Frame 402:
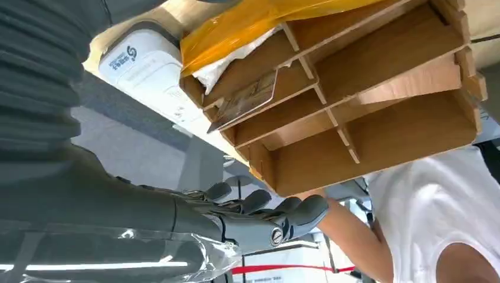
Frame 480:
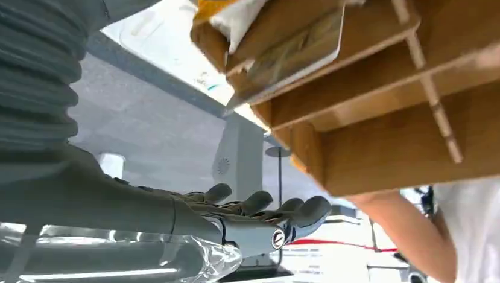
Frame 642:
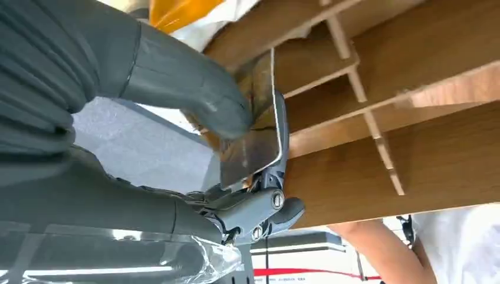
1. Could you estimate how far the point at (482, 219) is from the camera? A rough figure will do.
24 in
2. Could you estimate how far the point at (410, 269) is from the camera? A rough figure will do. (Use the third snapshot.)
24 in
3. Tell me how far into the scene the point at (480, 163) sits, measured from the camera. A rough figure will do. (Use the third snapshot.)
7 in
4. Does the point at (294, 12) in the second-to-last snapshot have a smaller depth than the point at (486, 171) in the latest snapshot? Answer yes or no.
Yes
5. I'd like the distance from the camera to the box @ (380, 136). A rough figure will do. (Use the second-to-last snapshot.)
8 in
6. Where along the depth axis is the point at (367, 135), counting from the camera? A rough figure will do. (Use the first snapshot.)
10 in
